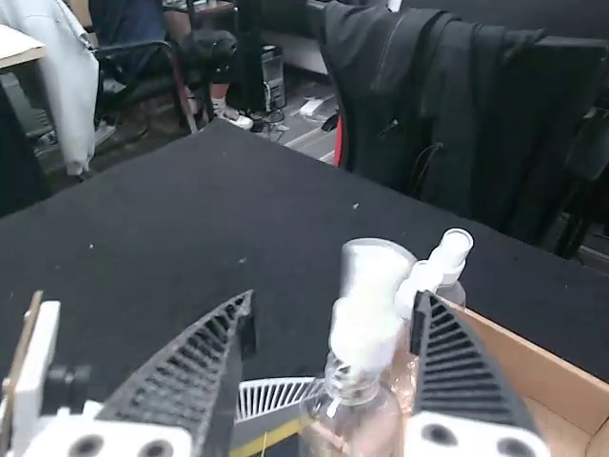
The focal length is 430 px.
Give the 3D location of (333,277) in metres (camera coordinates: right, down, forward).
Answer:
(0.035, 0.055, 0.436)

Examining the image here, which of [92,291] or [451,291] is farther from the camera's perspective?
[92,291]

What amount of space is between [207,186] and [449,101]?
0.364 m

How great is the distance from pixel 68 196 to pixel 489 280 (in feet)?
1.687

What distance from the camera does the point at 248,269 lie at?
451 mm

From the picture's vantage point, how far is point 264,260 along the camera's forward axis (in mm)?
459

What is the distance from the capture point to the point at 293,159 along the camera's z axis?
0.597 meters

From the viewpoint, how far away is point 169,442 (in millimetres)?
77

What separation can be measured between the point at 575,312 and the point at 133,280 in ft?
1.389

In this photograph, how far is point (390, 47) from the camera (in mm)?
624

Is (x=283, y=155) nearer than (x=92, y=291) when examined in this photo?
No

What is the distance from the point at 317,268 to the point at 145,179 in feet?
0.935

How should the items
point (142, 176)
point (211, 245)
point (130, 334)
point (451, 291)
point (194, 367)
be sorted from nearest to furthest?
point (194, 367), point (451, 291), point (130, 334), point (211, 245), point (142, 176)

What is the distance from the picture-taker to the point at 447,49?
604 mm

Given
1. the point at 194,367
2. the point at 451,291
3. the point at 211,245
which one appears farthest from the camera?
the point at 211,245

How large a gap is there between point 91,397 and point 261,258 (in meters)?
0.197

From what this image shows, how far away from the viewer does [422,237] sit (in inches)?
18.50

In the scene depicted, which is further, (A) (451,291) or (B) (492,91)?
(B) (492,91)

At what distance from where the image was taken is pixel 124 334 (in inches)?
15.76

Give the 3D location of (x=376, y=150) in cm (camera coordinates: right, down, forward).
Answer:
(12.9, -12.0, 72.0)

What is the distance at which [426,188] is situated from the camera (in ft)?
2.326

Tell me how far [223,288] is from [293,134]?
1.573m

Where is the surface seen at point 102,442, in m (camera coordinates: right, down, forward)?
(-0.034, 0.038, 0.075)
